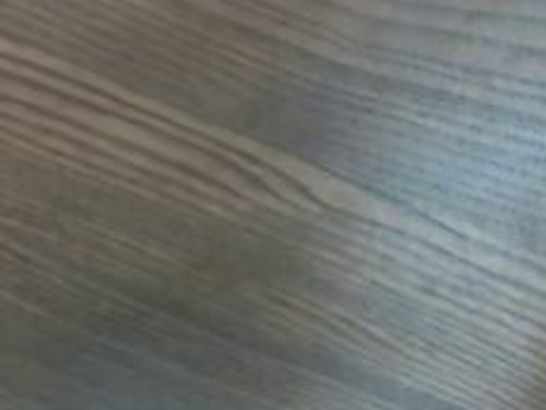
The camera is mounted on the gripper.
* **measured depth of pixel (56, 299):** 32 cm
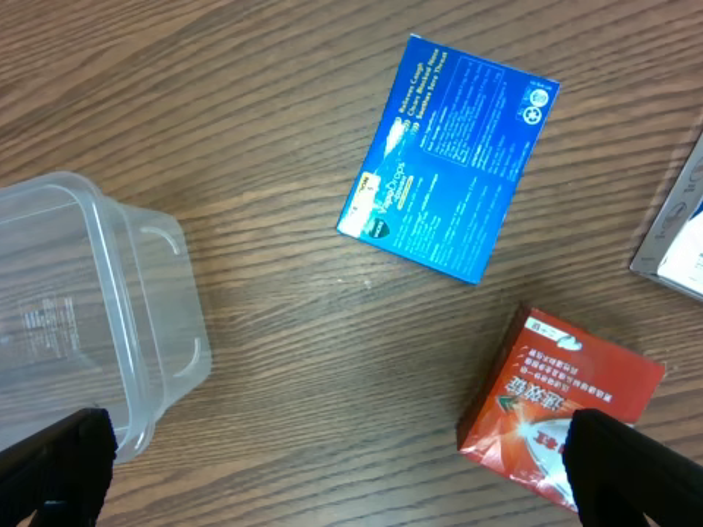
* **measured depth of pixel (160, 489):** 31 cm
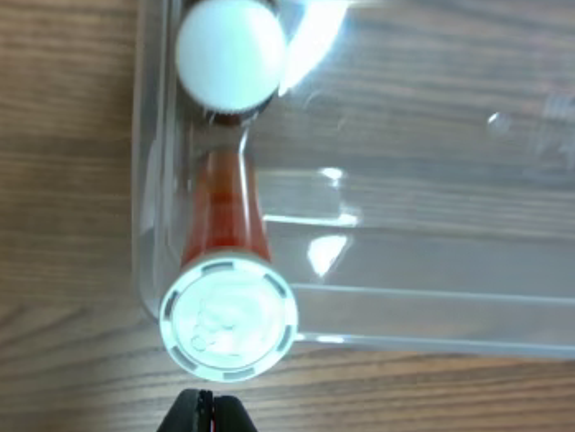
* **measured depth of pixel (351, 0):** 25 cm
